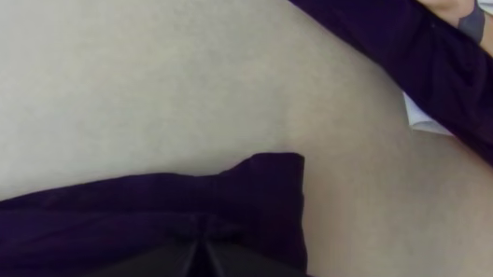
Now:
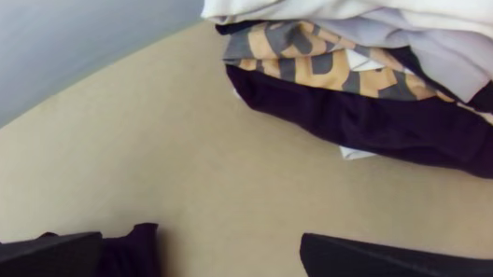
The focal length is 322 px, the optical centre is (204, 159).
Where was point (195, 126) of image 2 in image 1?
[176, 1]
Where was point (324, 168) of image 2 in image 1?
[377, 128]
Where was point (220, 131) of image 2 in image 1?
[218, 19]
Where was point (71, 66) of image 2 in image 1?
out of view
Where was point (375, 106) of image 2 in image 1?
[490, 73]
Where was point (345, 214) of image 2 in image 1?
[392, 211]
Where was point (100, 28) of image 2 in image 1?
out of view
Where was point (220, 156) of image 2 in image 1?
[211, 58]
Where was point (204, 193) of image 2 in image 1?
[170, 116]
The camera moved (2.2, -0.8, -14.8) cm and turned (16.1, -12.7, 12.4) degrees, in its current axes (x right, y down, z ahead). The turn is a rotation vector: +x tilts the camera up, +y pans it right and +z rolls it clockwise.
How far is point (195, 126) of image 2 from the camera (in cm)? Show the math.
Match in image 1: (176, 1)
Lens distortion: too large to triangulate
Estimated depth ≈ 36.8 cm
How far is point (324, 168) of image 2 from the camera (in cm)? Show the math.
Match in image 1: (377, 128)
Lens distortion: too large to triangulate
Estimated depth ≈ 29.5 cm
